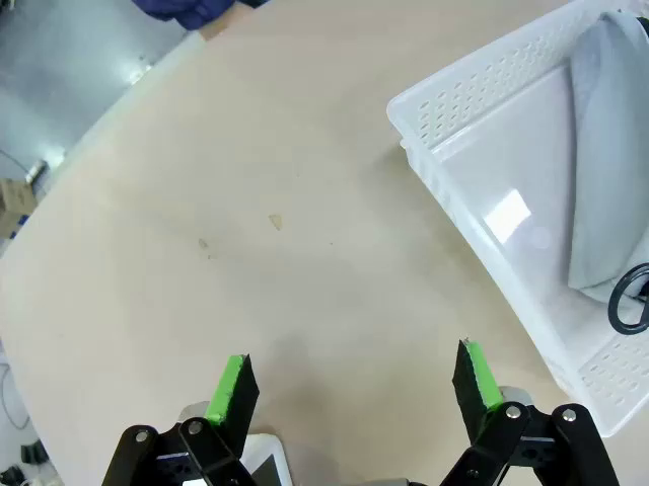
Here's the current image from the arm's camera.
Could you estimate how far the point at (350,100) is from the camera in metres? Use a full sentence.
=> Measured from the camera, the point at (350,100) is 0.264 m away.
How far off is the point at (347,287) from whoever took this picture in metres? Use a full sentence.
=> The point at (347,287) is at a depth of 0.247 m.
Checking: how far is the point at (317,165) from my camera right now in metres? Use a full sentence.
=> The range from the camera to the point at (317,165) is 0.262 m.
